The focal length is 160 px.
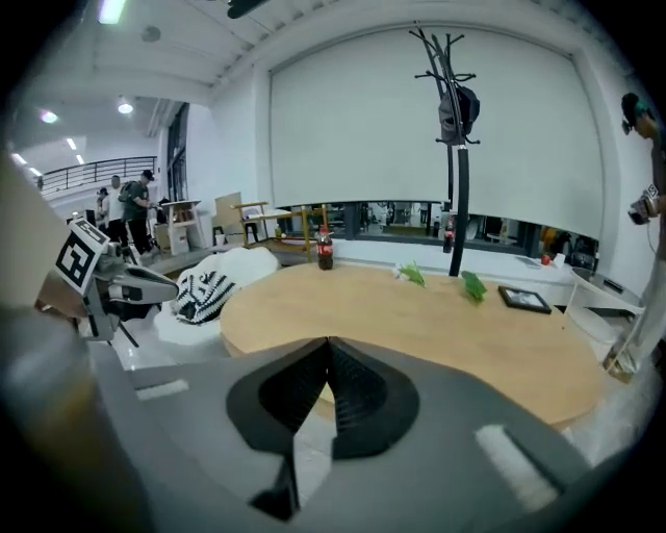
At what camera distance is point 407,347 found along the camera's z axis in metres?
0.235

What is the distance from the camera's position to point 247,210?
1.618m

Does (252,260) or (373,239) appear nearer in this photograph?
(252,260)

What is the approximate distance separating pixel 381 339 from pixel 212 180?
2.696 m

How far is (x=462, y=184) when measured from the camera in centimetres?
53.8

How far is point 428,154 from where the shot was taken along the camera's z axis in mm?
911

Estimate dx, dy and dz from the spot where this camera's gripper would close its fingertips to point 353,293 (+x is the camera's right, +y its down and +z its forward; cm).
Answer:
(7.2, 4.1, 31.9)

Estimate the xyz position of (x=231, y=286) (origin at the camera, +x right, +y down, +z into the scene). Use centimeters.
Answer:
(-58.1, 16.6, 83.9)

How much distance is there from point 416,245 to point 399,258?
29.1 centimetres

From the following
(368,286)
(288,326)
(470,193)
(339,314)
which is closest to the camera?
(288,326)

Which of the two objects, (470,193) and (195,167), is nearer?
(470,193)

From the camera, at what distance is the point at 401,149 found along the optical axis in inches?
38.82

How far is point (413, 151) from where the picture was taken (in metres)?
0.951

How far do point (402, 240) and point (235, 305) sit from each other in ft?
4.276

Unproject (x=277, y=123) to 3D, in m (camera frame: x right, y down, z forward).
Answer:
(-0.570, -1.476, 1.356)

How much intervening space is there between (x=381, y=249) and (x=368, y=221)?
0.535m

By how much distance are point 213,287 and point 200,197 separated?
2.433 m

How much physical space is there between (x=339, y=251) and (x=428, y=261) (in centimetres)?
67.8

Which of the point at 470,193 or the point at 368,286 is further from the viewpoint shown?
the point at 470,193

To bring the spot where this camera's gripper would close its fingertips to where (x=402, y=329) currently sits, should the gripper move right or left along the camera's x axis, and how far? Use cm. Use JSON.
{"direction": "right", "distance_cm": 14.9}

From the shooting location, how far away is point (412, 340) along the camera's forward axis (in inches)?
9.69

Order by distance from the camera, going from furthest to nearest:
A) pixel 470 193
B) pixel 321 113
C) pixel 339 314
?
pixel 321 113 → pixel 470 193 → pixel 339 314

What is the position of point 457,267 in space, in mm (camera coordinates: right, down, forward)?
(617, 40, 640)

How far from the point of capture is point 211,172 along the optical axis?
1796 mm

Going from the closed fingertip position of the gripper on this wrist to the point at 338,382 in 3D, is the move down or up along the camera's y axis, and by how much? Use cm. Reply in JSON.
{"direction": "down", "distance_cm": 3.0}

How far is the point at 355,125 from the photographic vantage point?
1063 millimetres

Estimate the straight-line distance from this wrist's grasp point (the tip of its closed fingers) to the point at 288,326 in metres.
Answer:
0.230
